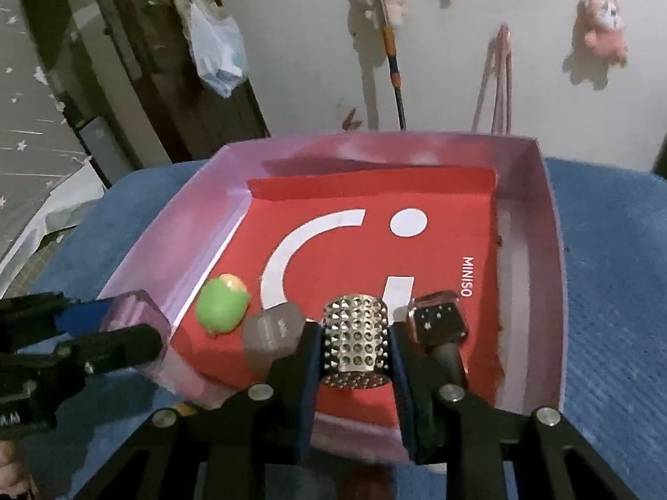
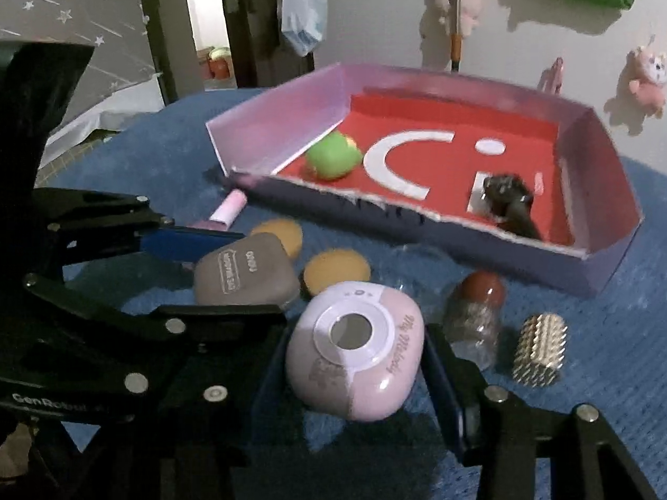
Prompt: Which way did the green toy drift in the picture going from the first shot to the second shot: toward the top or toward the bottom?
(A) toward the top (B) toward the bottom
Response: (A)

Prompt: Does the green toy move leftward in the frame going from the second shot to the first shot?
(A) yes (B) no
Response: (A)

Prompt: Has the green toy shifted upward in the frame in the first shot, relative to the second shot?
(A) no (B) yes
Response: (A)

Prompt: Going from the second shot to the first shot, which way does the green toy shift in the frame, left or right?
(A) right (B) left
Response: (B)

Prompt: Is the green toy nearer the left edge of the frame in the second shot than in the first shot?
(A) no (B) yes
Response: (A)

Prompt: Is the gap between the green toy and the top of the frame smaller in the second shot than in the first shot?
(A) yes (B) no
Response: (A)

